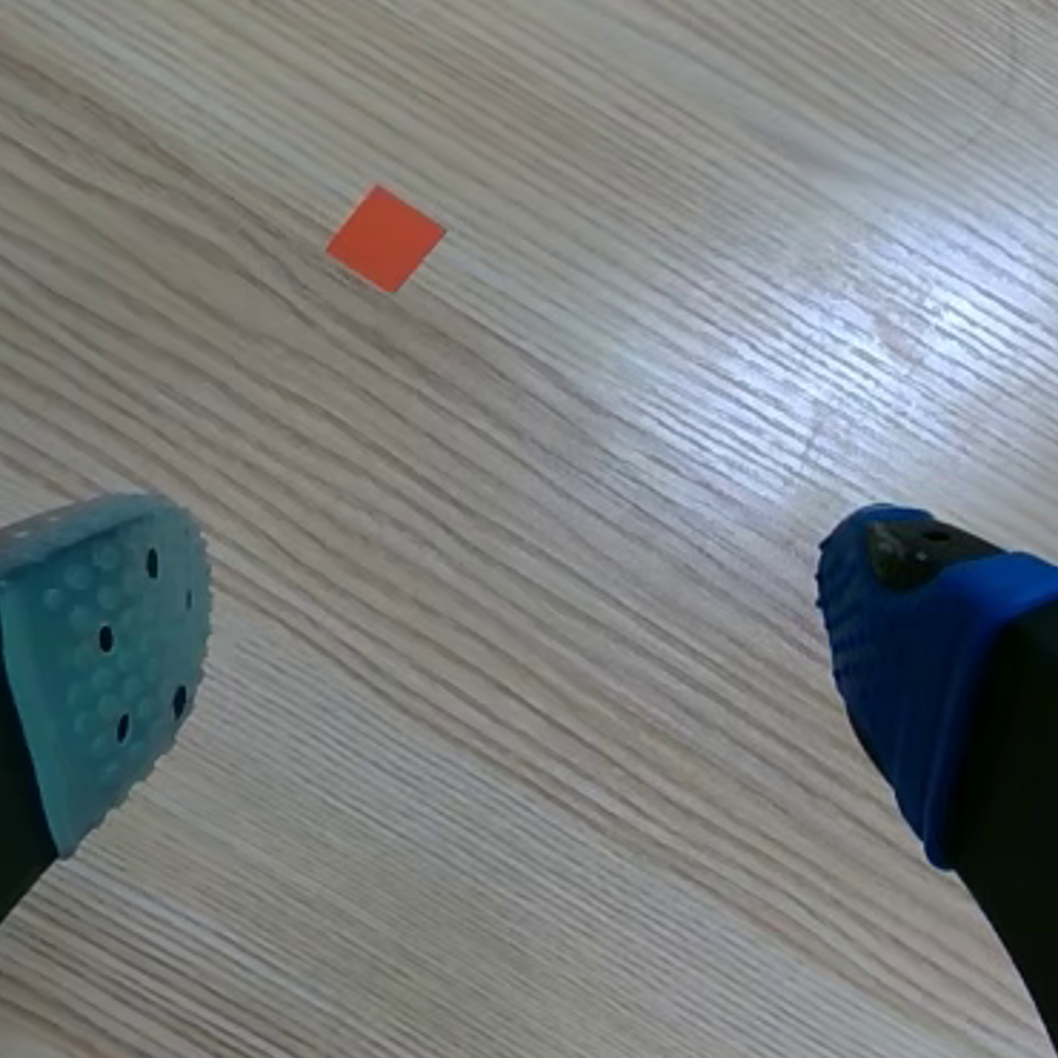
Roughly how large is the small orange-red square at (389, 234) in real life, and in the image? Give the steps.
Actual size: about 2.0 cm
Opposite edges: (361, 273), (410, 207)
Apparent size = sqrt((410 - 361)^2 + (273 - 207)^2) = 82 px
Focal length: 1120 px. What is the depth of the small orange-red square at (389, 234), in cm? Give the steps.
Distance = focal length * actual size / apparent size = 1120 * 2.0 / 82 = 27.3 cm
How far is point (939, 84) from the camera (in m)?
0.292
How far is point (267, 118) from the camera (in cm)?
25.9
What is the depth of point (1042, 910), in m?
0.096
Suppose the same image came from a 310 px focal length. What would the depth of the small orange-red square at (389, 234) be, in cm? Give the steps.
Distance = focal length * actual size / apparent size = 310 * 2.0 / 82 = 7.6 cm
